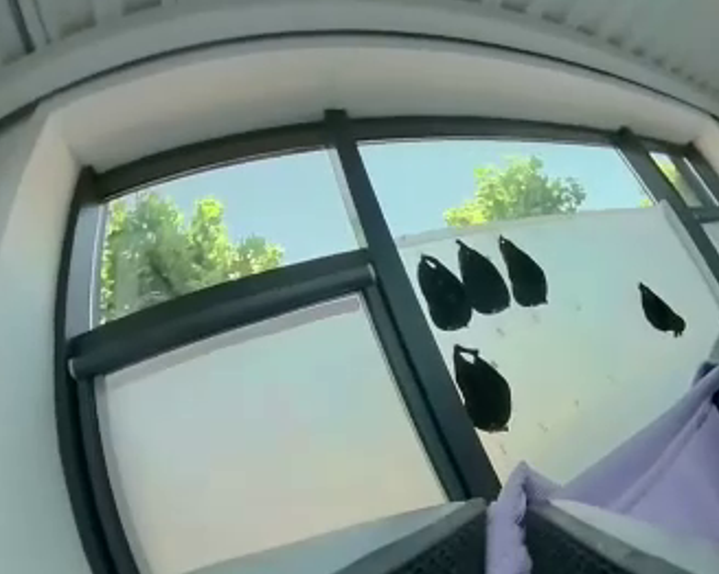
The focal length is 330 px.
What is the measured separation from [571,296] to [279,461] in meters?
1.04

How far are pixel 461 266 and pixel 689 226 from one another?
141.8cm

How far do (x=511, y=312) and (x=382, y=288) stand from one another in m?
0.42

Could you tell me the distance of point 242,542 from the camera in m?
0.65

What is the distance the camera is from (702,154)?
5.143 ft

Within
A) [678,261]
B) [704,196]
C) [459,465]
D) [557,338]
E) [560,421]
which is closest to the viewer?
[459,465]

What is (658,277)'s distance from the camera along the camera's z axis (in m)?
1.06

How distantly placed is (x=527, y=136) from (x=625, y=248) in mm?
732

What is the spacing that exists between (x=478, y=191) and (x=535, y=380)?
773 mm

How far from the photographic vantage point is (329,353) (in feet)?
2.85

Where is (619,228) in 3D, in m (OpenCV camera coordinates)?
(1.133, -0.319, 1.188)

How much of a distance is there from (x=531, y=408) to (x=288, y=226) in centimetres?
92.1

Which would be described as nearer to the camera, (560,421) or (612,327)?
(560,421)

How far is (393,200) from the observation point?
1.19 metres

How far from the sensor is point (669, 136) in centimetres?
159.9

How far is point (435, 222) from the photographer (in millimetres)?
1143

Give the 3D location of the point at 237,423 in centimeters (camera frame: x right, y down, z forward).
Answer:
(-30.5, 30.9, 78.7)

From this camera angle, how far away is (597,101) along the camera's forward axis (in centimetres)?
134.8

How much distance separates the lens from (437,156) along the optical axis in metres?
1.33

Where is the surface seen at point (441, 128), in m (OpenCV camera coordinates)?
(0.308, -0.693, 1.372)

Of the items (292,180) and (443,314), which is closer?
(443,314)

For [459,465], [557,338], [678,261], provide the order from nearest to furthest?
[459,465]
[557,338]
[678,261]
